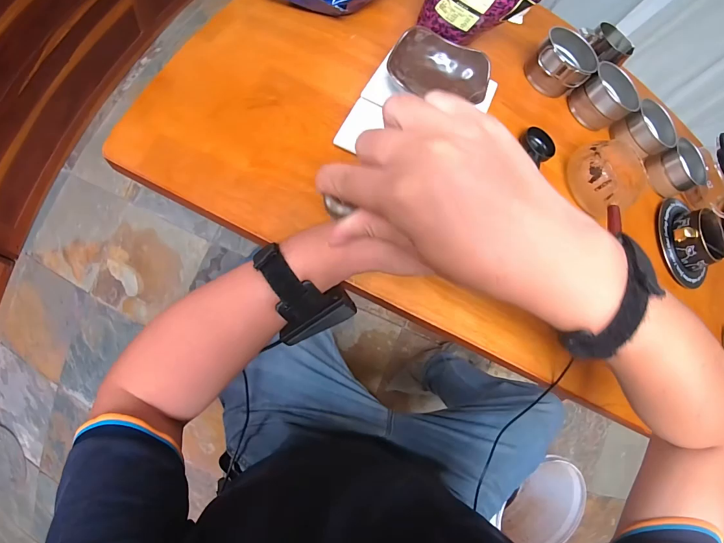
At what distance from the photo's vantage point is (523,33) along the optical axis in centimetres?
50.4

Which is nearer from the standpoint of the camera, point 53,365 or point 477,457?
point 477,457

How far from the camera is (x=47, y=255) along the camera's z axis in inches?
38.67

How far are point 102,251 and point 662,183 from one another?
1353 millimetres

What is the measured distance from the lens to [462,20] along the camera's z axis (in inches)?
15.82

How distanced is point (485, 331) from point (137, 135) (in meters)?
0.42

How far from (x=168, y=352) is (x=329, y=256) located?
5.67 inches

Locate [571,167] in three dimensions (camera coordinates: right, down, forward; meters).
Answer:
(0.258, -0.134, 0.438)

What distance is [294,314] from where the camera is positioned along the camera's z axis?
1.012 ft

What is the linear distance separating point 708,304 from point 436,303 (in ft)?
1.66

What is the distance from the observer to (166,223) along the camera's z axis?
1070mm

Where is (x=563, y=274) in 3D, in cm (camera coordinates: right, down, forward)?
(9.6, 0.0, 17.3)

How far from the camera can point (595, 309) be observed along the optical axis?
173mm

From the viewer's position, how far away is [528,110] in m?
0.47

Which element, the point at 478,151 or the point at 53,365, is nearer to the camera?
the point at 478,151

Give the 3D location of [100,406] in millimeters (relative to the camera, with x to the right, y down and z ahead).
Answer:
(-205, 99, 248)

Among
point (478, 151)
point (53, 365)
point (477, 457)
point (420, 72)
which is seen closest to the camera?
point (478, 151)

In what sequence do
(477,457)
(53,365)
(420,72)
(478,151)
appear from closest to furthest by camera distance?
(478,151)
(420,72)
(477,457)
(53,365)

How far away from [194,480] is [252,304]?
951 millimetres

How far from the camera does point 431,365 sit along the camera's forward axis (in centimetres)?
103.3

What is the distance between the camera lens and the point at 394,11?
464mm

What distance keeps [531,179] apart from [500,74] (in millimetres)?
403
